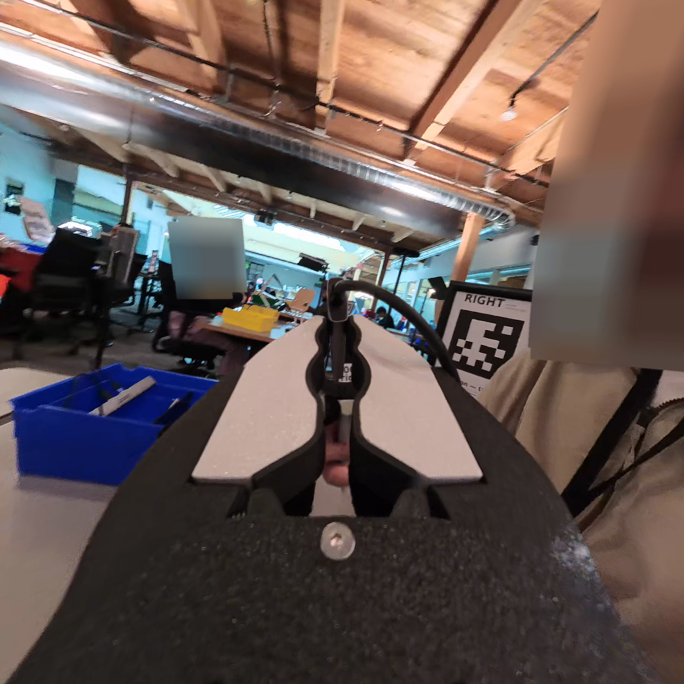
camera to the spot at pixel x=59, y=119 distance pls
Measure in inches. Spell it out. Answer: One hundred forty-five inches
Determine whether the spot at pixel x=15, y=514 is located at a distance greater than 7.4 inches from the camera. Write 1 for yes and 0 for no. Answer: 1
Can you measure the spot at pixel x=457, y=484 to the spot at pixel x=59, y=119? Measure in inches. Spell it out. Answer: Two hundred thirty-three inches
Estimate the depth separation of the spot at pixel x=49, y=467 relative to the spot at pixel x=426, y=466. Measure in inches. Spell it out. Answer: Twelve inches
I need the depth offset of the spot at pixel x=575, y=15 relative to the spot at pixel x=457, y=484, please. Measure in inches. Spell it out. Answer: Eighty inches
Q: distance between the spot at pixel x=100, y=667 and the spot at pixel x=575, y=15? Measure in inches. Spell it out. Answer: One hundred forty-three inches
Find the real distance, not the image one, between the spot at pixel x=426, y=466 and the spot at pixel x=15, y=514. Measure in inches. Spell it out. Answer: Nineteen inches
